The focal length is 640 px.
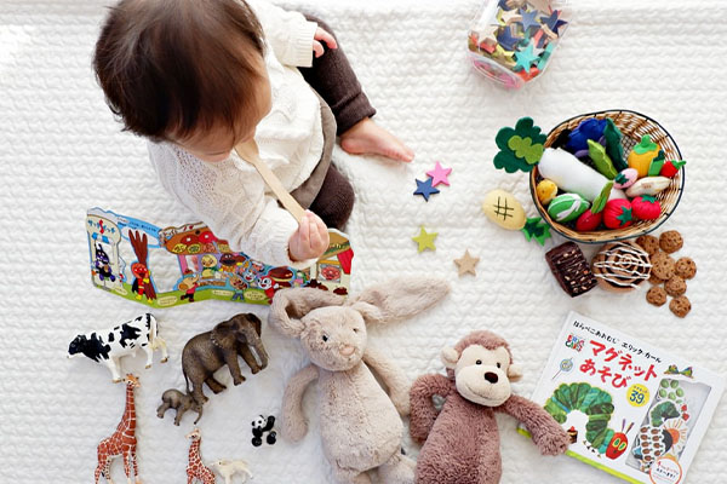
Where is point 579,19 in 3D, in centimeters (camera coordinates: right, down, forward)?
(36, -37, 107)

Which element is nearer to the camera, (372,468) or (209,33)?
(209,33)

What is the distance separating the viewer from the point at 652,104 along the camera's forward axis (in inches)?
41.5

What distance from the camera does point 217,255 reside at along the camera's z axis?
99cm

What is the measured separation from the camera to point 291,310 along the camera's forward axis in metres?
1.00

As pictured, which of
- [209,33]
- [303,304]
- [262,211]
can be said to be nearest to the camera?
[209,33]

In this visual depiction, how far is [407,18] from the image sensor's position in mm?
1079

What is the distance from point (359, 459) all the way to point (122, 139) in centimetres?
64

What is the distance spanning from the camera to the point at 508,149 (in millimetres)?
940

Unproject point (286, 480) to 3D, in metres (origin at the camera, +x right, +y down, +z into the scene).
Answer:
(-0.12, 0.38, 1.00)

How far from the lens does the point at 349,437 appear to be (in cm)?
93

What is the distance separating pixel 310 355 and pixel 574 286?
0.42 metres

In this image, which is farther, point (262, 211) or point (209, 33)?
point (262, 211)

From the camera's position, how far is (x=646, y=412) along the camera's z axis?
1.00m

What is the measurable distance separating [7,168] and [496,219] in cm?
82

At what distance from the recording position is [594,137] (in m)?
0.97

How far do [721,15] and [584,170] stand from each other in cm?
38

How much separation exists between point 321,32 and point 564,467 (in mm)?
770

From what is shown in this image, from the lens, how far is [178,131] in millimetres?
627

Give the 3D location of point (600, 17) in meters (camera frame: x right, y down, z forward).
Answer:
(0.40, -0.38, 1.06)

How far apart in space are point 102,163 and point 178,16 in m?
0.55

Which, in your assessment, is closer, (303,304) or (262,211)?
(262,211)

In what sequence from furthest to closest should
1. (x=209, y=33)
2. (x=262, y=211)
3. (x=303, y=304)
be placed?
1. (x=303, y=304)
2. (x=262, y=211)
3. (x=209, y=33)
